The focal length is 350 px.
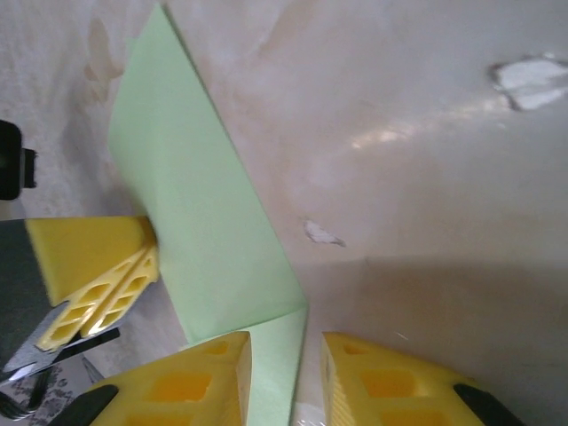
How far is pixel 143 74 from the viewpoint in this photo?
12.4 centimetres

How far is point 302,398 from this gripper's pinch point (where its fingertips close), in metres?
0.035

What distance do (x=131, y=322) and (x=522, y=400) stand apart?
10.21 inches

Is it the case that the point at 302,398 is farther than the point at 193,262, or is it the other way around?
the point at 193,262

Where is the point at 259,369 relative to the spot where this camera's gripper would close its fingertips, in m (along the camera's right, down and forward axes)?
(-0.010, 0.023, 0.040)

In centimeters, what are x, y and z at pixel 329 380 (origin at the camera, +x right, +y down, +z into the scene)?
(1.1, 3.8, 8.1)

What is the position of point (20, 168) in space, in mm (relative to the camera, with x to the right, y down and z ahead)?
(-143, -26, 187)

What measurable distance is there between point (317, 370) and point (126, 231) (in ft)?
0.309

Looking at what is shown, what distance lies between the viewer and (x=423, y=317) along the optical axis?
72 millimetres

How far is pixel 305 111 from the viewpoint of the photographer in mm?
76

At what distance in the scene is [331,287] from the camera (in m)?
0.089

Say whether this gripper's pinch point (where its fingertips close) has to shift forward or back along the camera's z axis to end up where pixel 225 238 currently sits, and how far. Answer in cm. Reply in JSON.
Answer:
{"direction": "forward", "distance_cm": 2.6}

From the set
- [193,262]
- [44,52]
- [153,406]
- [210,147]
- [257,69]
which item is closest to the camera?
[153,406]

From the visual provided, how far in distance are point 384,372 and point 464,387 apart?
0.58 inches

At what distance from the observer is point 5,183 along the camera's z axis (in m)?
0.179

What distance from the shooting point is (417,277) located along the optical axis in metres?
0.070

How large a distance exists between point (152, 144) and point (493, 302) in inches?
4.93

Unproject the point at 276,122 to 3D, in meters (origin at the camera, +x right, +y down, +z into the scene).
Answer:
(-0.002, -0.023, 0.084)

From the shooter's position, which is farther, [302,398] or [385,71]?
[302,398]

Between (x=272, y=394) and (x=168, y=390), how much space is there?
7.1cm

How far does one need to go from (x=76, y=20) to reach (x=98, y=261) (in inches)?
4.24

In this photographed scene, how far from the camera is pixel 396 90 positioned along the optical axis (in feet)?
0.199

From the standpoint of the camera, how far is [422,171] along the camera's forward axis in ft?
0.203

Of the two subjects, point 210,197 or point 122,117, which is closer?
point 210,197

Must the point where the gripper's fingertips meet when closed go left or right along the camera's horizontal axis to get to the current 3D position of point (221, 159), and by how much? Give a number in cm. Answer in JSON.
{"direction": "left", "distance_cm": 2.0}

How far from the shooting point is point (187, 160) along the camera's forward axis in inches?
4.76

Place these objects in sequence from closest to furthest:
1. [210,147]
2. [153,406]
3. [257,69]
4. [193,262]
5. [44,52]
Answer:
[153,406] → [257,69] → [210,147] → [193,262] → [44,52]
